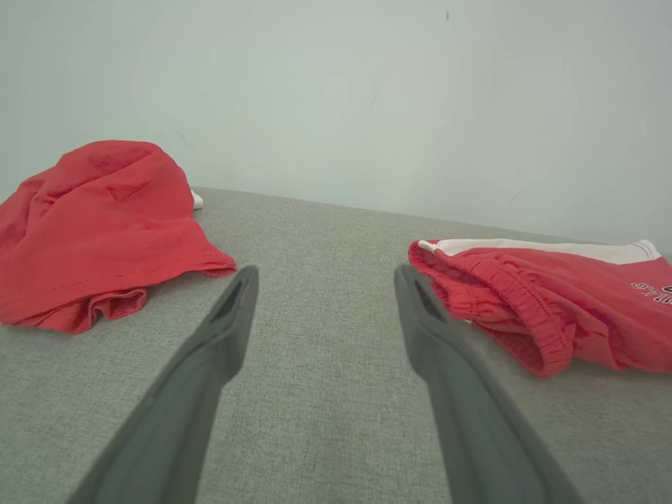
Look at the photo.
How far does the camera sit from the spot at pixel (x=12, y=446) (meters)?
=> 0.154 m
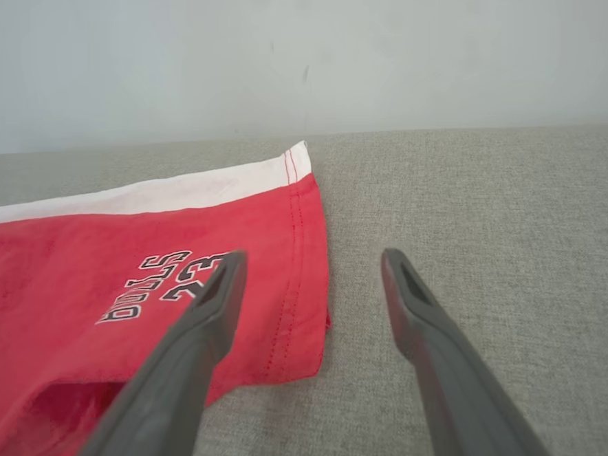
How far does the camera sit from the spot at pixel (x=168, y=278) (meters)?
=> 0.172 m
